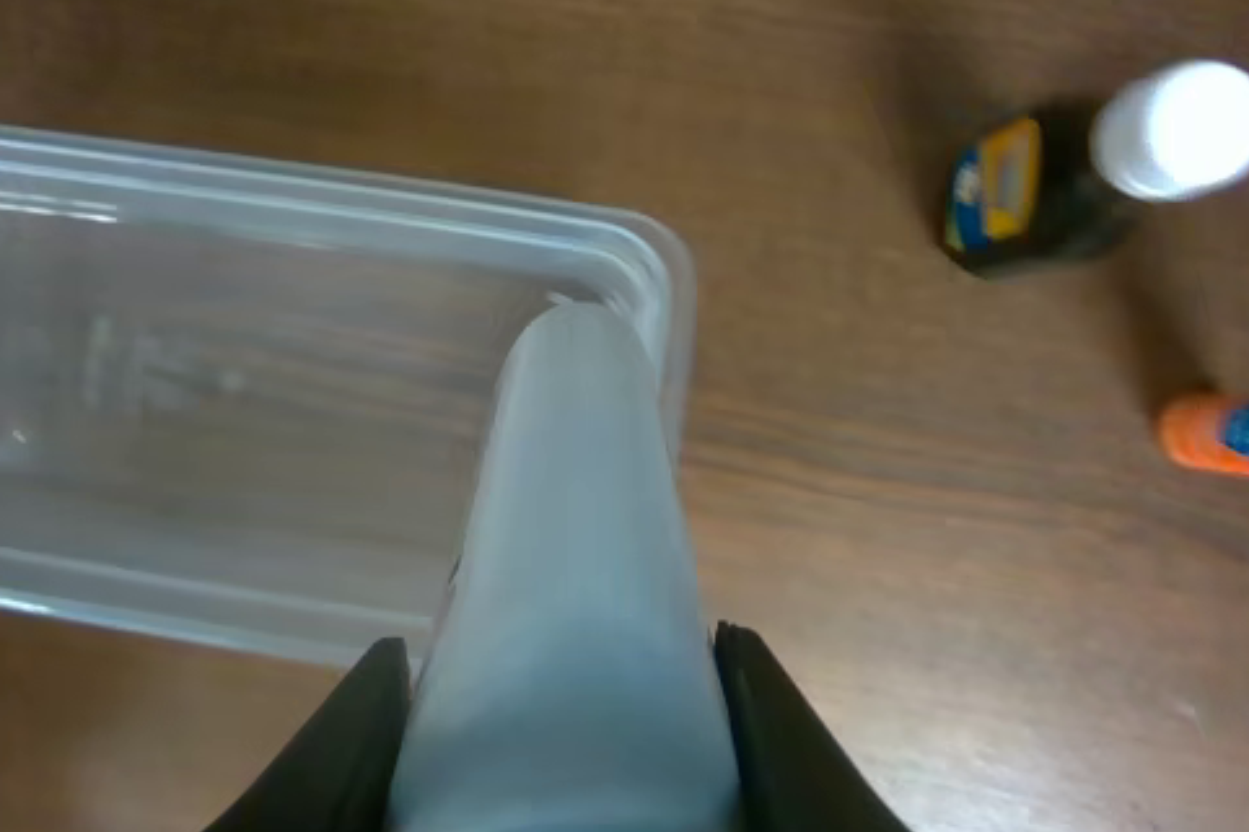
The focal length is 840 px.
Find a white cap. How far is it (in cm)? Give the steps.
Pixel: (1102, 167)
Edges: (1162, 71), (1203, 194)
Span in pixels = √((1203 − 1162)² + (194 − 71)²) = 130 px
Actual span ≈ 3.2 cm
Distance from the camera = focal length × actual span / span in pixels = 840 × 3.2 / 130 = 20.7 cm
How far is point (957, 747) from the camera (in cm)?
31.6
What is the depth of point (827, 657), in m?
0.32
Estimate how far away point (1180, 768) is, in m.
0.31
